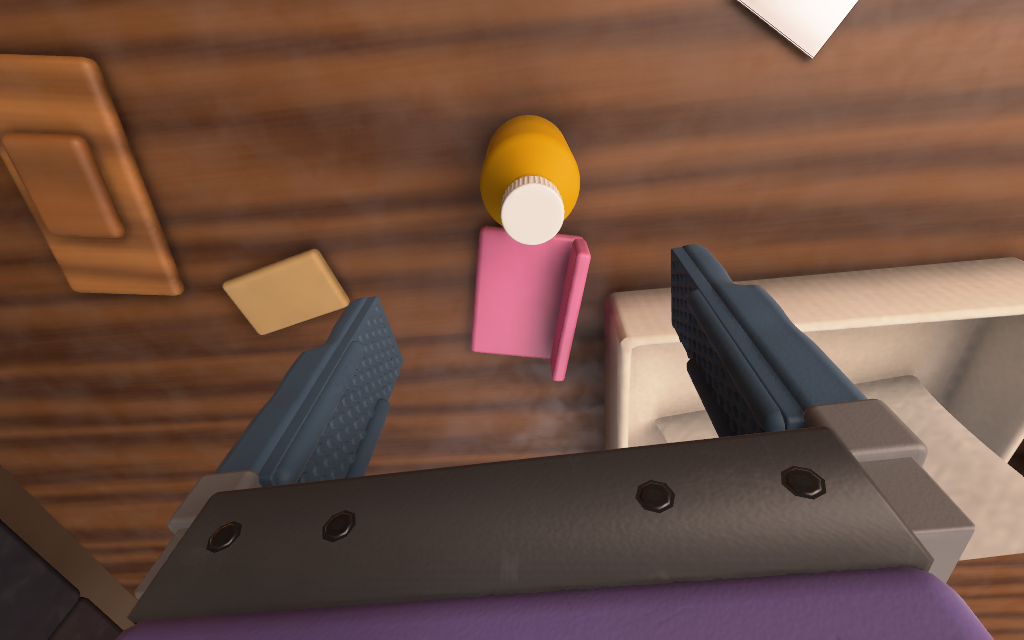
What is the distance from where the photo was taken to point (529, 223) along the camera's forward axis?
0.242 meters

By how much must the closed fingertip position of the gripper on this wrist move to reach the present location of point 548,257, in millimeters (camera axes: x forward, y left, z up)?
(239, -27, 50)

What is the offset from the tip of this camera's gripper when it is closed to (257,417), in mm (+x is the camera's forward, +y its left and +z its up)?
(-48, 64, -26)

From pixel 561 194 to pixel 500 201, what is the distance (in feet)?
0.119

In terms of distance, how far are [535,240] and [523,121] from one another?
114 mm

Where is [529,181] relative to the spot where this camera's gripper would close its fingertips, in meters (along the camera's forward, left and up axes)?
(0.081, -0.004, 0.068)

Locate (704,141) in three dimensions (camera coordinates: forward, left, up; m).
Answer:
(0.352, -0.149, 0.138)

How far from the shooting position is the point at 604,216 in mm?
384

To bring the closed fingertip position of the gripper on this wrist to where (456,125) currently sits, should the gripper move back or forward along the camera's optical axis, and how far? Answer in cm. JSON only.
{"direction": "forward", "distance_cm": 19.4}

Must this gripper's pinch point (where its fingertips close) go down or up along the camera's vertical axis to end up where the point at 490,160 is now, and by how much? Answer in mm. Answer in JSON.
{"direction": "up", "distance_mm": 93}

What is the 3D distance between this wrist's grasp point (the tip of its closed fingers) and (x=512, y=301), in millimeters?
263

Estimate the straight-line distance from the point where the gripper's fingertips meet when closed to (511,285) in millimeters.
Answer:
255

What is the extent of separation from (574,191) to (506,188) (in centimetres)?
5.2

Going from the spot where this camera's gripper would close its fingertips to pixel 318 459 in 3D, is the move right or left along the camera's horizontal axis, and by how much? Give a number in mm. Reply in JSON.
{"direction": "left", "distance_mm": 49}

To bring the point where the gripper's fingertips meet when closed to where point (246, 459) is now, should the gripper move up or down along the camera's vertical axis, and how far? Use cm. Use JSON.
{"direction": "down", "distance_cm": 3.2}

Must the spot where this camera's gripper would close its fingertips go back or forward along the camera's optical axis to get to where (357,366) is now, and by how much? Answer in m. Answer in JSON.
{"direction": "back", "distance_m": 0.027}

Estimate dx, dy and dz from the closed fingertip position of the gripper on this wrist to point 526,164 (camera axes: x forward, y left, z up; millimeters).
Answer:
(106, -4, 85)

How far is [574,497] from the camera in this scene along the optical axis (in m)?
0.060

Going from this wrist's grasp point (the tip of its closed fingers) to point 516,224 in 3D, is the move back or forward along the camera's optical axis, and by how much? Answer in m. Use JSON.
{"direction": "forward", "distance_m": 0.089}

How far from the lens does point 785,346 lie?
0.091m
